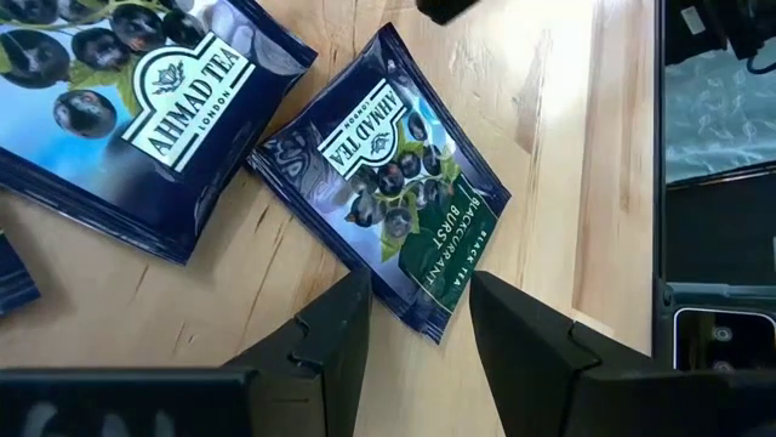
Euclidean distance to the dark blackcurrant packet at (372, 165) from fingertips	4 cm
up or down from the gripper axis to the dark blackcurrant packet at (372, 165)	up
